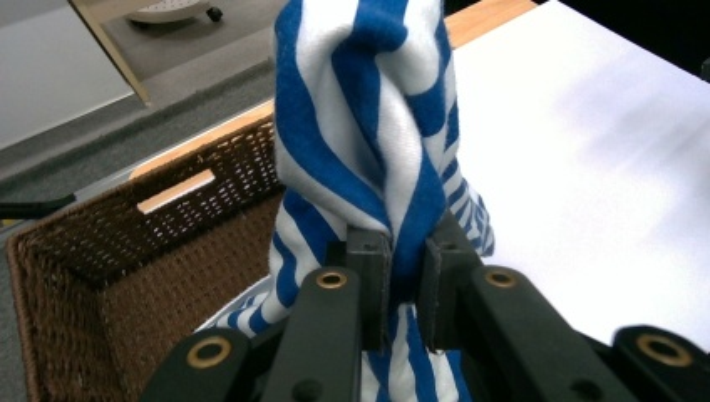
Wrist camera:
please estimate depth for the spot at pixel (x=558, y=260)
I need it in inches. 16.3
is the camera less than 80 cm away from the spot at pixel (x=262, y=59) No
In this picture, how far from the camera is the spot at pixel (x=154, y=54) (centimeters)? 157.9
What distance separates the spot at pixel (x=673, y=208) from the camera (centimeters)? 44.7
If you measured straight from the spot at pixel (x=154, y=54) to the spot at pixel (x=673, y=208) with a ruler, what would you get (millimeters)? 1824
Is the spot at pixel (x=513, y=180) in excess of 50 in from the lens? No
